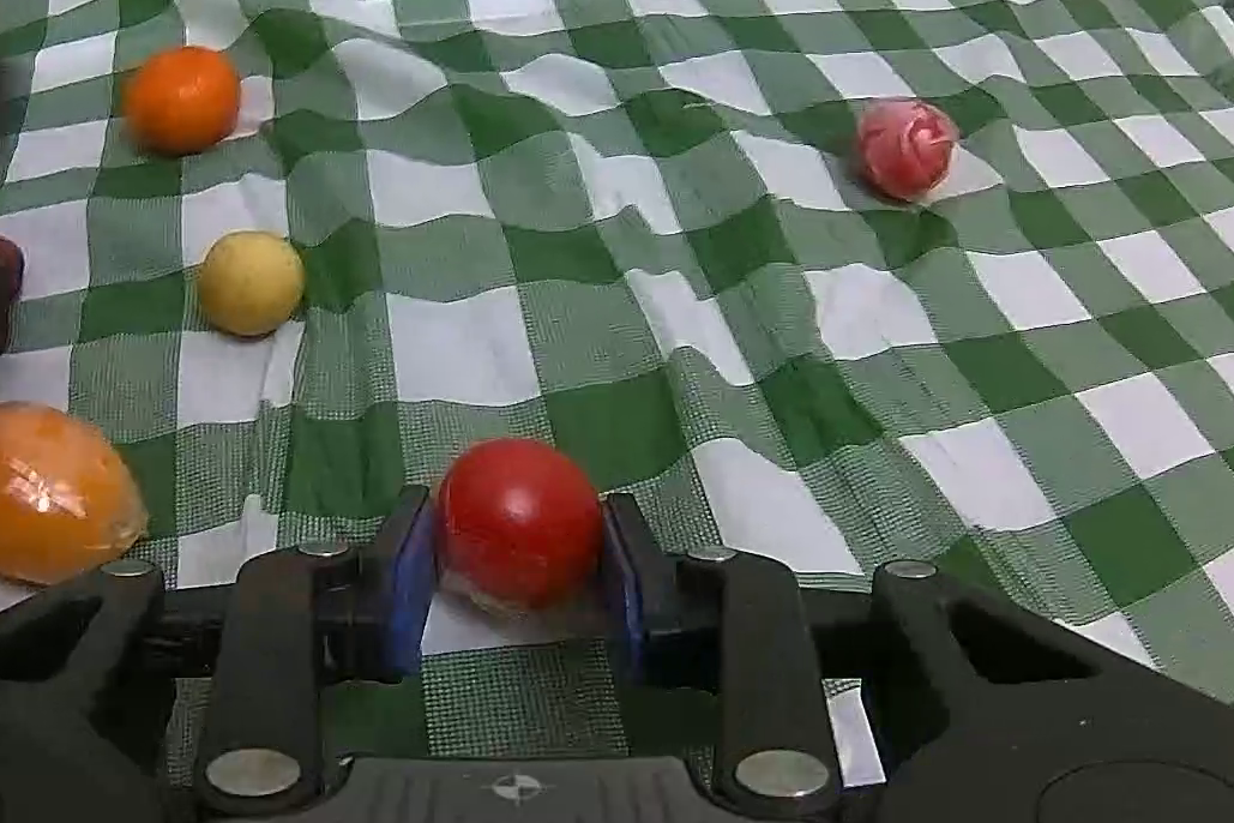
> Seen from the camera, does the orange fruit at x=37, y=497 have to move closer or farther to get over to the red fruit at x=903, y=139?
Farther
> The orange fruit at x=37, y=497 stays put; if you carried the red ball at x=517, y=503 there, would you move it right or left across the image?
Left
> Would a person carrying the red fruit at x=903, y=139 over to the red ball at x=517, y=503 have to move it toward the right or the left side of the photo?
Left
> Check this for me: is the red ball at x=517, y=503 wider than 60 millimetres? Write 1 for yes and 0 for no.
0
